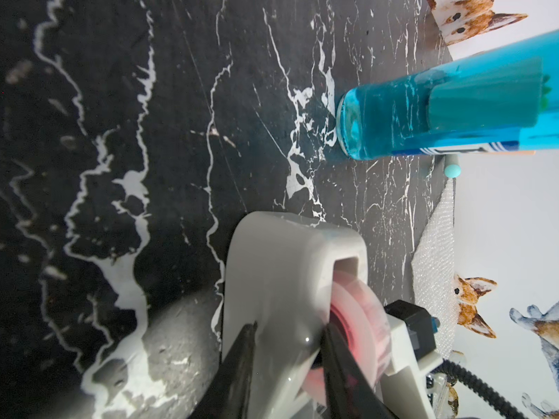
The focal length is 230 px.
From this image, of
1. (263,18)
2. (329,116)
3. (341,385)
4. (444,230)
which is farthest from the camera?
(444,230)

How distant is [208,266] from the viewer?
109mm

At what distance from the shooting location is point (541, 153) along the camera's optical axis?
0.523m

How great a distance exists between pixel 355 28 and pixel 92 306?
0.766ft

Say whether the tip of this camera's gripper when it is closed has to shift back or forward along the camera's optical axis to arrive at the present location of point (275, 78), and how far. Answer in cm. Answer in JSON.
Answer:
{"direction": "forward", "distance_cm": 3.3}

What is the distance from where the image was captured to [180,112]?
0.313 feet

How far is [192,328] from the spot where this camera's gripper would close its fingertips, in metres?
0.044

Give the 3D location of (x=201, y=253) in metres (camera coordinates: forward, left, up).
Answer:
(0.107, 0.034, -0.018)

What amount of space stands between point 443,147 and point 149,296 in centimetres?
17.0

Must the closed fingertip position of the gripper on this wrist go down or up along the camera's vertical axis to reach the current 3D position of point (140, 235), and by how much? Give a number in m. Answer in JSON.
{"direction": "up", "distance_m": 0.040}

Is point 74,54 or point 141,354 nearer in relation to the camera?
point 74,54

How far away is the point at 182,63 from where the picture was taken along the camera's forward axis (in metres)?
0.094

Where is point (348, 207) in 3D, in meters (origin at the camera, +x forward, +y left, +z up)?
(0.196, -0.059, 0.002)

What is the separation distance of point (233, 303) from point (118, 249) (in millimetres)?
52

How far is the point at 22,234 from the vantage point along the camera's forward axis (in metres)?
0.069

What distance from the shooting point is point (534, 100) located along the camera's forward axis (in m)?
0.102

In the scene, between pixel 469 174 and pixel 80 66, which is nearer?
pixel 80 66

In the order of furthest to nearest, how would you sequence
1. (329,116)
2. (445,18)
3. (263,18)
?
(445,18) > (329,116) > (263,18)

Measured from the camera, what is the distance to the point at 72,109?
0.241 ft

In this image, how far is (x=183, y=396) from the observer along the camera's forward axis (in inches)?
4.18

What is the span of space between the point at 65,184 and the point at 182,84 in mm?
52

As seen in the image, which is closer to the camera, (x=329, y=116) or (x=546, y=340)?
(x=329, y=116)

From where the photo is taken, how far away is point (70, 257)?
0.076 metres

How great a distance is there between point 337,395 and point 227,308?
0.204 ft

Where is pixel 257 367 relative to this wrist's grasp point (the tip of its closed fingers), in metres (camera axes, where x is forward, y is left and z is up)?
(0.001, 0.013, -0.012)

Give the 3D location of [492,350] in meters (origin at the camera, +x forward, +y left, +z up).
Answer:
(0.605, -0.567, -0.351)

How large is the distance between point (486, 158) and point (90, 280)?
811 millimetres
